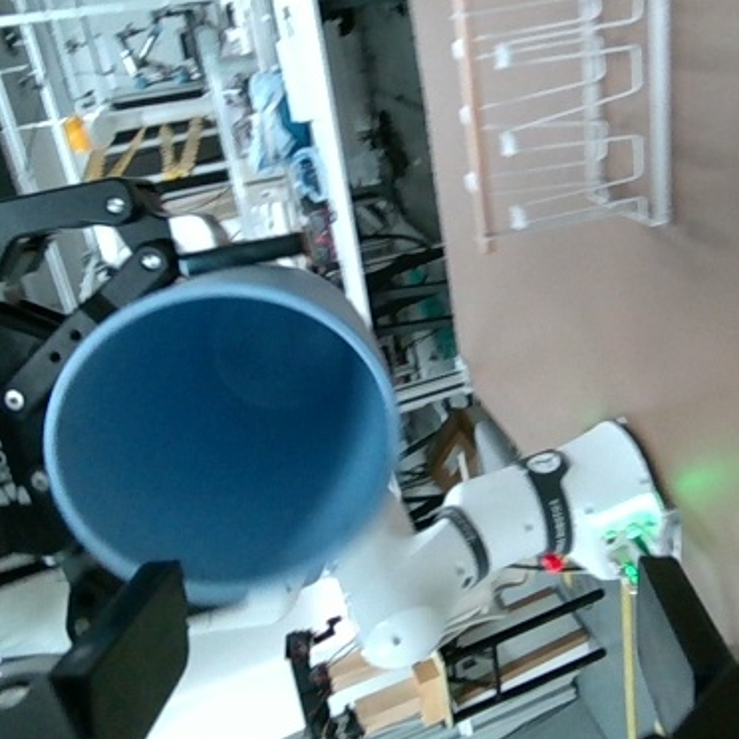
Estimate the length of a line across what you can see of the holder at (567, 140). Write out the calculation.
Physical span: about 20.7 cm
Edges: (459, 121), (671, 105)
Span in pixels = sqrt((671 - 459)^2 + (121 - 105)^2) = 213 px
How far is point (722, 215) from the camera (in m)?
0.702
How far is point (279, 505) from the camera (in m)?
0.218
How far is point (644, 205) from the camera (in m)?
0.809
